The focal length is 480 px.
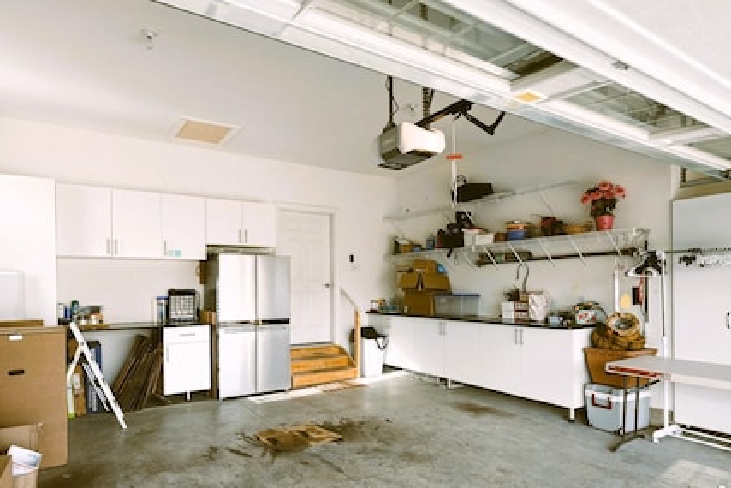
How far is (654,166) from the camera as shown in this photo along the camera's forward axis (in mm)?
4583

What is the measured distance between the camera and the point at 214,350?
18.1 ft

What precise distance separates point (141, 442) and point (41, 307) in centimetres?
163

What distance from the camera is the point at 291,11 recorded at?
1776 mm

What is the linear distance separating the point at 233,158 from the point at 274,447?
3862 millimetres

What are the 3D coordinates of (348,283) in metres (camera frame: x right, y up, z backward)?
(-0.25, -0.61, -7.17)

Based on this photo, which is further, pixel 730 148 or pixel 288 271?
pixel 288 271

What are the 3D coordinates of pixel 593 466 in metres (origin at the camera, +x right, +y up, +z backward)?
(1.67, -1.64, -3.39)

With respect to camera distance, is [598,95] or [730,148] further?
[730,148]

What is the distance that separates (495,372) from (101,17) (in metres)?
4.69

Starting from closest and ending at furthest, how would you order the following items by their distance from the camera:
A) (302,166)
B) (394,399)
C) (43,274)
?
(43,274) → (394,399) → (302,166)

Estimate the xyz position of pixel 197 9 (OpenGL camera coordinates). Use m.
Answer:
(-0.57, 0.80, -1.74)

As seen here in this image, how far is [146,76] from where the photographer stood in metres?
4.00

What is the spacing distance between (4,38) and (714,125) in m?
4.48

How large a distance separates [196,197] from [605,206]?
4.42 m

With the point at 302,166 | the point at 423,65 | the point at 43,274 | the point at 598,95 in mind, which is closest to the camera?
the point at 423,65

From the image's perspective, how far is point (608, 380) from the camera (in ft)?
14.3

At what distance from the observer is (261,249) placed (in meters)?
6.33

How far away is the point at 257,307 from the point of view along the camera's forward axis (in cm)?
571

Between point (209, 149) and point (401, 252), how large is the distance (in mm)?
3034

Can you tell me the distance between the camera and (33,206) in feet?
14.9

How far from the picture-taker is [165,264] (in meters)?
5.84
